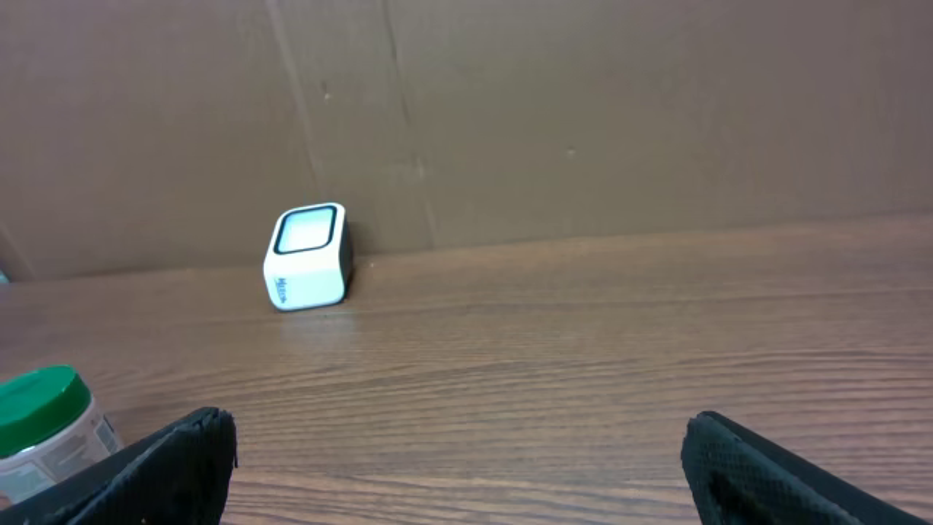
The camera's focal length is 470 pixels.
For the jaws to point directly at the green-lidded jar at (x=60, y=436), the camera frame direction is down.
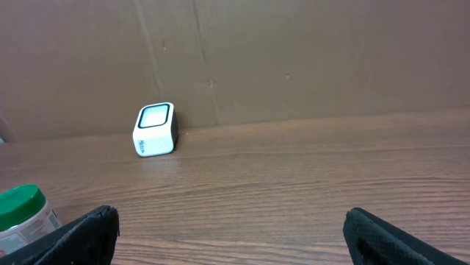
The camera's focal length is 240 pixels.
For the jaws to point directly at the green-lidded jar at (x=30, y=221), the camera frame direction is down.
